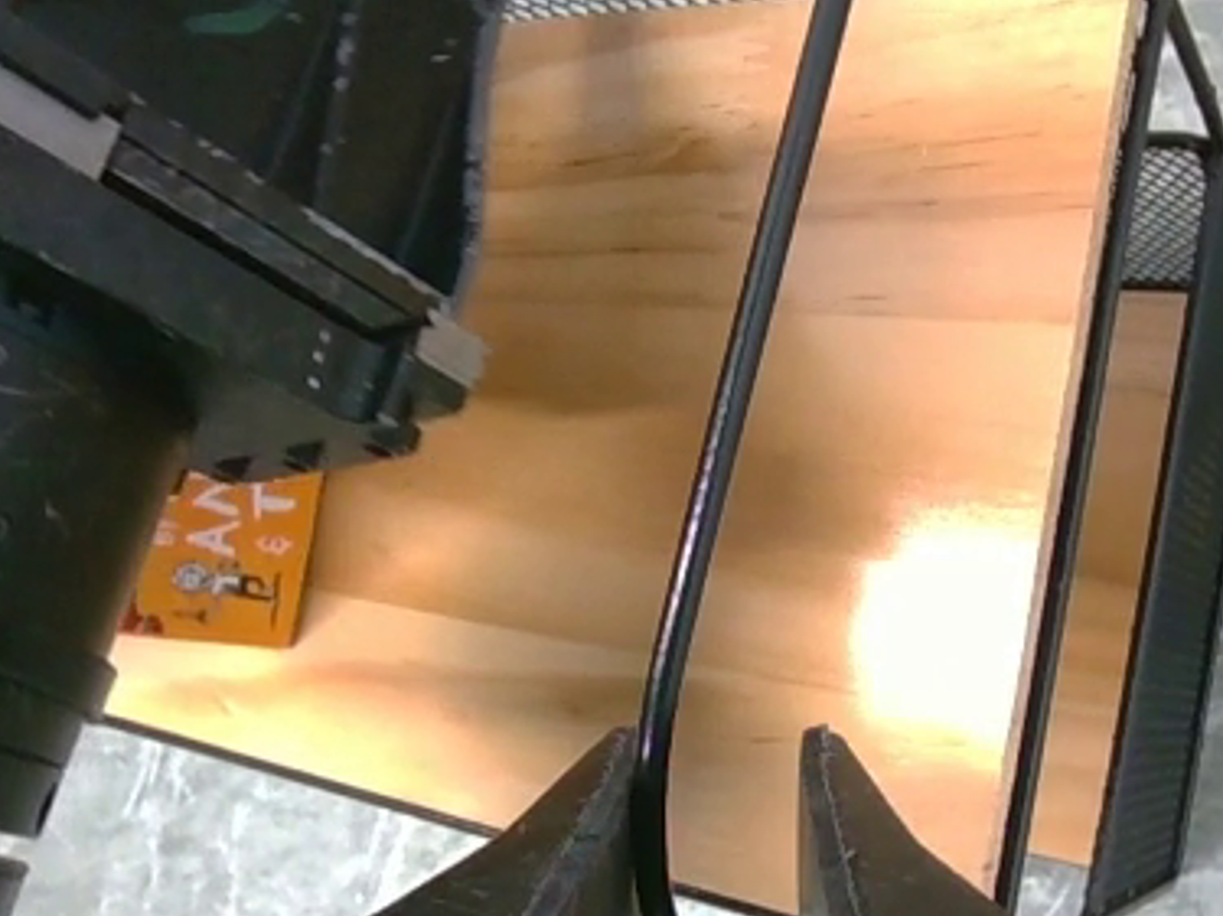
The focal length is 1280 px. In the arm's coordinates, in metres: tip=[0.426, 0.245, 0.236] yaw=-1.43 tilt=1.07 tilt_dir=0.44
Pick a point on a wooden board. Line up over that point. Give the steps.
Wooden board: pixel (494, 565)
Spot straight below the gripper: (1148, 761)
Offset right in the picture ≈ -0.079 m
Offset up in the picture ≈ 0.035 m
Picture right, in the arm's axes = (cos(yaw), sin(yaw)) = (cos(-1.43), sin(-1.43)) = (0.140, -0.990)
Picture up, in the arm's axes = (-sin(yaw), cos(yaw)) = (0.990, 0.140)
Move = offset right × picture right + offset up × picture up = -0.079 × (0.140, -0.990) + 0.035 × (0.990, 0.140) = (0.024, 0.083) m
Goal = tip + move = (0.426, 0.245) + (0.024, 0.083) = (0.450, 0.328) m
Distance to move = √(0.024² + 0.083²) = 0.086 m
Lined up already (within 0.02 m)? 0.086 ≥ 0.02, so no
